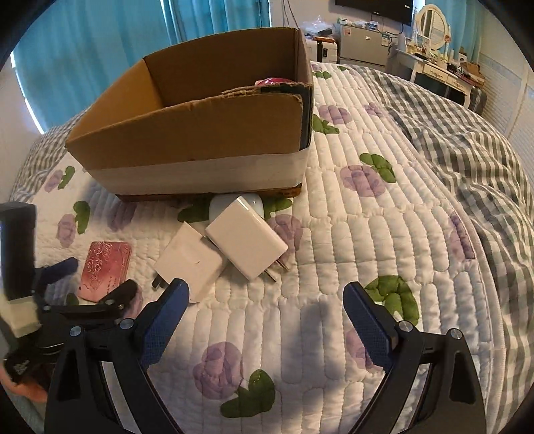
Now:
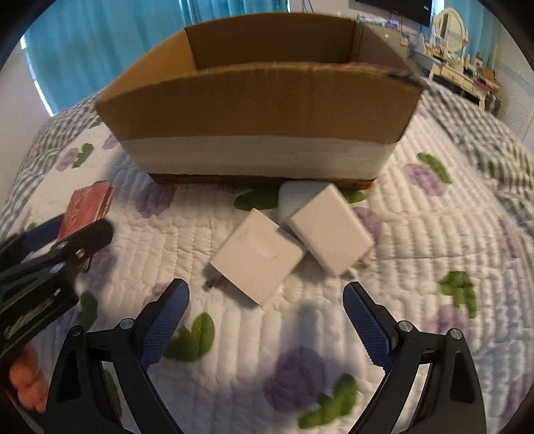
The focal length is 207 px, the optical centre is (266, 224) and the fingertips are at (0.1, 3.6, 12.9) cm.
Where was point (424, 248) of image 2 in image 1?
[347, 252]
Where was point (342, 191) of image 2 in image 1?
[265, 201]
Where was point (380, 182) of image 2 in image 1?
[310, 188]
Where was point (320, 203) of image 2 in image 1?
[229, 215]
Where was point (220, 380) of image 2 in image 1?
[162, 365]
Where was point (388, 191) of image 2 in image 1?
[316, 197]
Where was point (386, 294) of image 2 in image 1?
[303, 298]
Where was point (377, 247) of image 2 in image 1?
[296, 252]
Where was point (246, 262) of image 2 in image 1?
[178, 266]
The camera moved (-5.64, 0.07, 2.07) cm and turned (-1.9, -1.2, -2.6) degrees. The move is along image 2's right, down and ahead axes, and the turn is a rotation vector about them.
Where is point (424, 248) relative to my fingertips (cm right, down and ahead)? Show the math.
Same point in image 1: (347, 252)
Lens distortion: too large to triangulate
Depth ≈ 12.1 cm
Right of the camera ≈ 11.9 cm
Down from the camera ≈ 1.8 cm
Offset = (right, down, depth) - fingertips = (11.9, 1.8, 12.1) - (0.1, 3.6, 12.9) = (11.8, -1.8, -0.8) cm
Would closing now pinch that exact spot? no
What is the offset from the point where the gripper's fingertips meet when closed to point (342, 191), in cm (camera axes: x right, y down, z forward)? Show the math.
Same point in image 1: (265, 201)
Lens distortion: too large to triangulate
Depth ≈ 16.4 cm
Right of the camera ≈ 6.4 cm
Down from the camera ≈ -2.7 cm
Offset = (right, down, depth) - fingertips = (6.4, -2.7, 16.4) - (0.1, 3.6, 12.9) = (6.3, -6.3, 3.5) cm
Would closing now pinch that exact spot? no
